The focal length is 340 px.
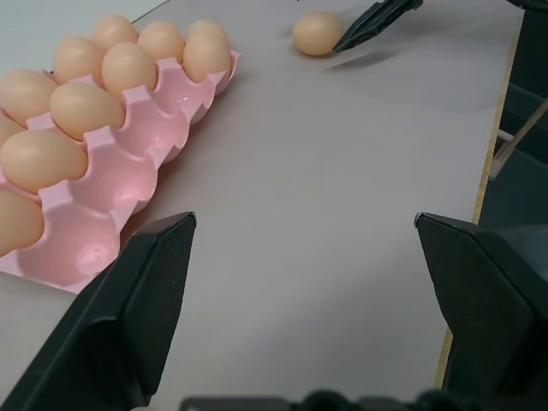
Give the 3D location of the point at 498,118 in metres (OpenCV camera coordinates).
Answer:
(0.188, -0.075, 0.280)

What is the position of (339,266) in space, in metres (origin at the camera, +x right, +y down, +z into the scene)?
(0.038, 0.034, 0.196)

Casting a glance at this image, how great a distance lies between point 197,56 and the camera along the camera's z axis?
0.26 m

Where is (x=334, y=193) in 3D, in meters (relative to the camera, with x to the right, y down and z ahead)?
(0.041, -0.010, 0.229)

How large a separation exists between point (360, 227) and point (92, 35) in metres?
0.26

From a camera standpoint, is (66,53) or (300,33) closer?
(66,53)

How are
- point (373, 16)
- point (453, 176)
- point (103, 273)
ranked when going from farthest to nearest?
1. point (373, 16)
2. point (453, 176)
3. point (103, 273)

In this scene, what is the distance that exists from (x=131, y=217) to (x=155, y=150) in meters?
0.05

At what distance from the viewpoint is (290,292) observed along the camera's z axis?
0.612 ft

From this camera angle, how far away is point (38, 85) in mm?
224

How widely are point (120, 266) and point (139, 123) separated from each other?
0.620 ft

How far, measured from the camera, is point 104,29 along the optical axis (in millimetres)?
268

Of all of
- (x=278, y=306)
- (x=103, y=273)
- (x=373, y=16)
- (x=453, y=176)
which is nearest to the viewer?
(x=103, y=273)

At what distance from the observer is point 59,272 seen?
0.18 m

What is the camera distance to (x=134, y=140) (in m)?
0.23

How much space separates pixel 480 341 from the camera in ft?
0.23

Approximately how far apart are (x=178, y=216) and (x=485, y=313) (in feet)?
0.26

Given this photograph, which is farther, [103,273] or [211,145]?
[211,145]

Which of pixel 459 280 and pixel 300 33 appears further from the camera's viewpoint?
pixel 300 33

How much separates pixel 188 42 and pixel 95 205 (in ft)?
0.48

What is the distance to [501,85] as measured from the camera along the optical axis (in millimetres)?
305

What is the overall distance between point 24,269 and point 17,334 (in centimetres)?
3.7

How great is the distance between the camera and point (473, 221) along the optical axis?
0.22 metres
